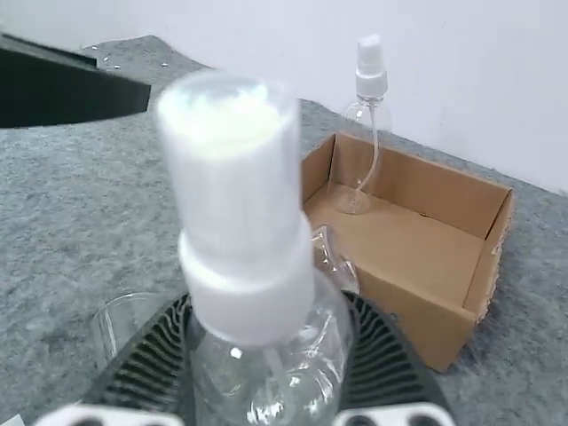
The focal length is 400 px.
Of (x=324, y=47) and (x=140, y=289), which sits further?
(x=324, y=47)

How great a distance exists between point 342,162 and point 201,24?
45.7 centimetres

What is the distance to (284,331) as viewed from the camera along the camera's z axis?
0.102m

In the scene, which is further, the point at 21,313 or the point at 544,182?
the point at 544,182

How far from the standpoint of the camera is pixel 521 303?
12.31 inches

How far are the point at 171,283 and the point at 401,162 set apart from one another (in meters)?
0.235

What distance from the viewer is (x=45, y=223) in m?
0.365

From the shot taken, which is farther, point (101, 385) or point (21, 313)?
point (21, 313)

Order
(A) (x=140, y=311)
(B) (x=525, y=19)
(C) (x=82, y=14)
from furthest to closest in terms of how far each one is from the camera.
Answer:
(C) (x=82, y=14) → (B) (x=525, y=19) → (A) (x=140, y=311)

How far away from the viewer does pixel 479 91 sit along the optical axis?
475mm

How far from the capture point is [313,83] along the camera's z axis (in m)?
0.632

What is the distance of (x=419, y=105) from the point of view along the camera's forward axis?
53.0cm

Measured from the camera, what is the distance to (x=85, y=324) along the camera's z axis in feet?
0.960

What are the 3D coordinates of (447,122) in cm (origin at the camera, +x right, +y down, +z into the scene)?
(20.0, -11.8, 51.6)

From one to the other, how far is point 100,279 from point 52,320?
0.144 feet

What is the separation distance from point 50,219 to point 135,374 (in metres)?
0.341

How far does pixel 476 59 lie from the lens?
46.1cm

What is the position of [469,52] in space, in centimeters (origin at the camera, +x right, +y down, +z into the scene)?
(20.4, -18.5, 46.2)

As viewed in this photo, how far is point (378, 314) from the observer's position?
0.353ft

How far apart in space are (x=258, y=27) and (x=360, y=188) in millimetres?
369

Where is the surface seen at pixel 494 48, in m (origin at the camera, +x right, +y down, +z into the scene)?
(0.224, -0.183, 0.444)

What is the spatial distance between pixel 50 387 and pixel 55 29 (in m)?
1.076

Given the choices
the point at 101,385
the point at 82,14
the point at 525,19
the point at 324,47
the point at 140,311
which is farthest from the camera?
the point at 82,14
